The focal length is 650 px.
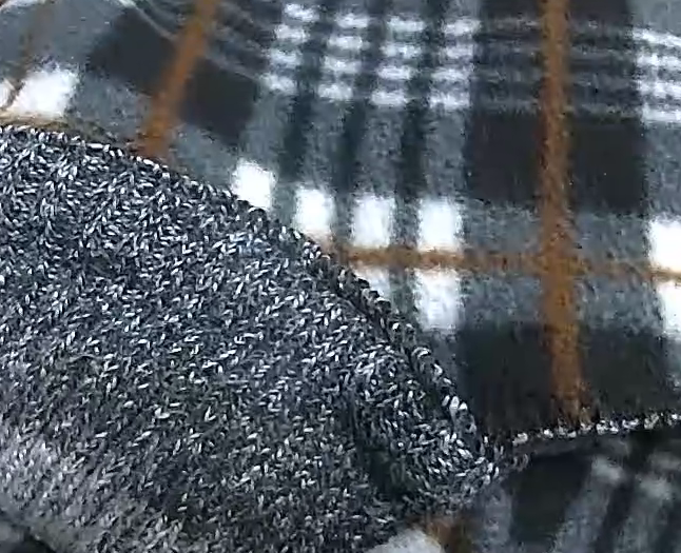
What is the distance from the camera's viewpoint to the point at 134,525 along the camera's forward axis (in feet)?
0.310

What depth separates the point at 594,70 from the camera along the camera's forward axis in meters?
0.148

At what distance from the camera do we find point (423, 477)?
104 millimetres

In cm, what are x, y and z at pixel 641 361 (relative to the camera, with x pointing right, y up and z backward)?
(5.8, -1.4, -11.5)

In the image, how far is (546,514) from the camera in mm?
112

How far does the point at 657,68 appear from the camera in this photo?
0.480 feet

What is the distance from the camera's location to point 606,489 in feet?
0.376

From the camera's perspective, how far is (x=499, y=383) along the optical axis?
0.380 ft

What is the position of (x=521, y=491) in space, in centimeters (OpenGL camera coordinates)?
(3.5, -3.9, -11.5)

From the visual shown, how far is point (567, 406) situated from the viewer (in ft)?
0.374

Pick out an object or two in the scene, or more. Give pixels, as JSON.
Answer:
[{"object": "plaid fleece blanket", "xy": [552, 153]}, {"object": "marled grey knit garment", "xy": [99, 355]}]
